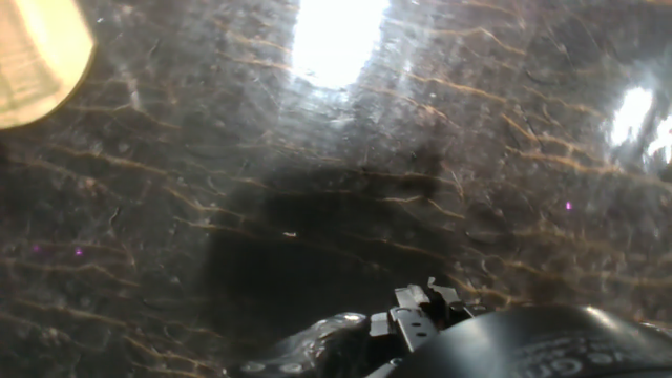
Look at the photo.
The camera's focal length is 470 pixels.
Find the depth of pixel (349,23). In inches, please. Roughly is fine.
Roughly 15 inches from the viewpoint.
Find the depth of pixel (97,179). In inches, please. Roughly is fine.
Roughly 16 inches from the viewpoint.
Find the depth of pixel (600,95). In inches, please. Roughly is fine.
Roughly 16 inches from the viewpoint.
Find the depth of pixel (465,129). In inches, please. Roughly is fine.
Roughly 16 inches from the viewpoint.
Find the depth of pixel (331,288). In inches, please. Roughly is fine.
Roughly 17 inches from the viewpoint.
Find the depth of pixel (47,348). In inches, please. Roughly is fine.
Roughly 17 inches from the viewpoint.
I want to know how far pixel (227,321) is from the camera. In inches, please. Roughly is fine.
About 17 inches from the camera.
